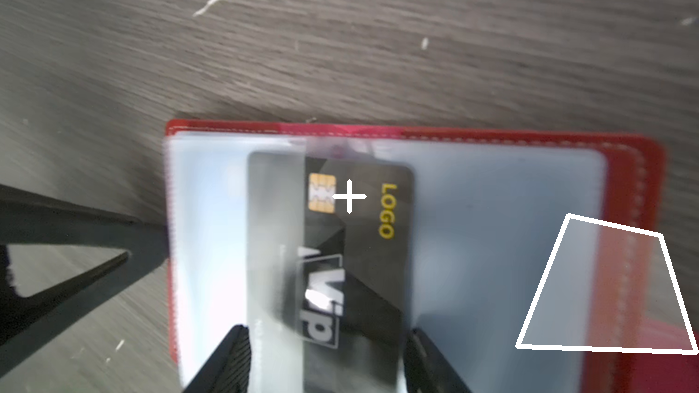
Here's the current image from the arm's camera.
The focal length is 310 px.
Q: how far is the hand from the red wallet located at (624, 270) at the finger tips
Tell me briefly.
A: About 76 mm straight-line.
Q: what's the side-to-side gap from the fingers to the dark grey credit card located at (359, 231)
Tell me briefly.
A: Best guess: 7 mm right.
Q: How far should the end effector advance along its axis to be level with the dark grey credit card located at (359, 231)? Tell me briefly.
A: 12 mm ahead.
